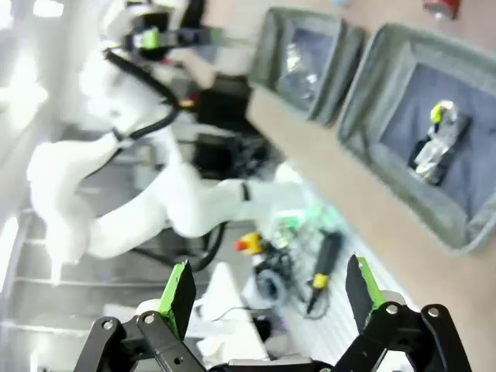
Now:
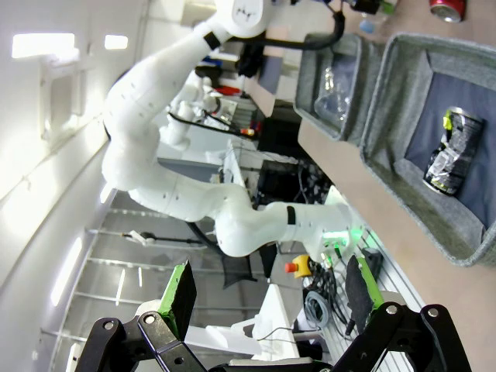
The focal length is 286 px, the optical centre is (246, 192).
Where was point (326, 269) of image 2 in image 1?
[280, 247]
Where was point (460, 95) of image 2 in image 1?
[445, 89]
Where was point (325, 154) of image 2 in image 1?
[283, 132]
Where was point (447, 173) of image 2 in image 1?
[435, 164]
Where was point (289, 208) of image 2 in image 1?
[244, 185]
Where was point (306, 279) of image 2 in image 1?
[256, 256]
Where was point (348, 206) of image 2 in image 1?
[301, 185]
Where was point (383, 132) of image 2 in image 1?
[358, 115]
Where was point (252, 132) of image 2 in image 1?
[190, 103]
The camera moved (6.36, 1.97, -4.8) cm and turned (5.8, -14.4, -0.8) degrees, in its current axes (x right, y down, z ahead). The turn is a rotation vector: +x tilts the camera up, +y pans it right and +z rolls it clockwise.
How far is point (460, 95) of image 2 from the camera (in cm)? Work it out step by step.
Same point in image 1: (445, 89)
Lens distortion: too large to triangulate
Estimated depth ≈ 30.1 cm
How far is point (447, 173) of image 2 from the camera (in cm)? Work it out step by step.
Same point in image 1: (435, 164)
Lens distortion: too large to triangulate
Estimated depth ≈ 29.0 cm
